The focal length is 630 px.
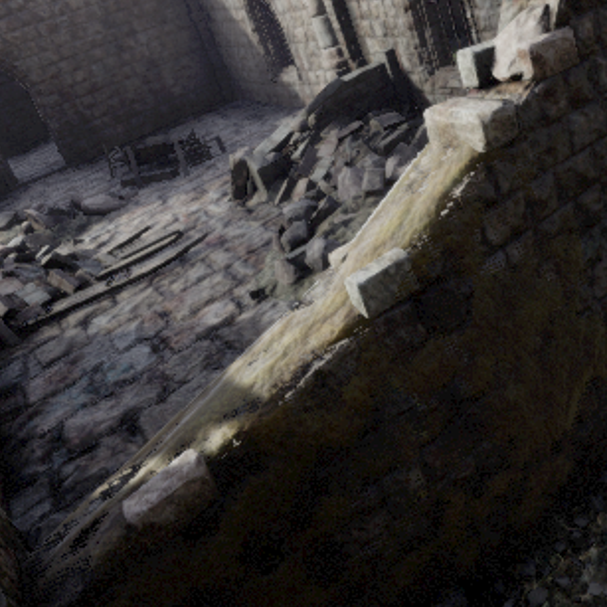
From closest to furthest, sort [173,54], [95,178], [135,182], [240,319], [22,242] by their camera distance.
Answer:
[240,319]
[22,242]
[135,182]
[95,178]
[173,54]

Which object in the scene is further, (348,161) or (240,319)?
(348,161)

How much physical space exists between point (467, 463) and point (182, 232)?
26.4 ft

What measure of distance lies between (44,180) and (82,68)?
386 cm

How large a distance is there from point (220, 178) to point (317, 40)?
4511mm

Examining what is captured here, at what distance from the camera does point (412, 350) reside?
17.8ft

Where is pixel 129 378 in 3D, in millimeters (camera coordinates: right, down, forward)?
(-2083, 852, 8831)

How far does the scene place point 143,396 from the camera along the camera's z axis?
8.30 metres

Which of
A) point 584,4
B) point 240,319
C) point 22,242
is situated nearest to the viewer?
point 584,4

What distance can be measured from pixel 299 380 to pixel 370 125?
8.51 metres

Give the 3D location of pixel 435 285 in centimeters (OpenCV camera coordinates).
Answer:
(114, -16, 534)

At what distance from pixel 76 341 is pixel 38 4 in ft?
48.9

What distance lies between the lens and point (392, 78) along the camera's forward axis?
520 inches

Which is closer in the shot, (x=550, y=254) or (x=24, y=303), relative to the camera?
(x=550, y=254)

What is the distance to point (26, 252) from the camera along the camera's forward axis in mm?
14301

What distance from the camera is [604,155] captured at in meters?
5.82

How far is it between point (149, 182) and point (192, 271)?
726 centimetres

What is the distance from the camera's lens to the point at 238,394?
5110mm

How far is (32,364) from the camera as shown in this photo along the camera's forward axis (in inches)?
404

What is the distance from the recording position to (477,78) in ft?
18.1

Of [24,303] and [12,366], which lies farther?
[24,303]

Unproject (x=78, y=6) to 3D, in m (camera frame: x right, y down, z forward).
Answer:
(-7.15, -9.64, 20.82)

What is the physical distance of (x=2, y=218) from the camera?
52.4 ft
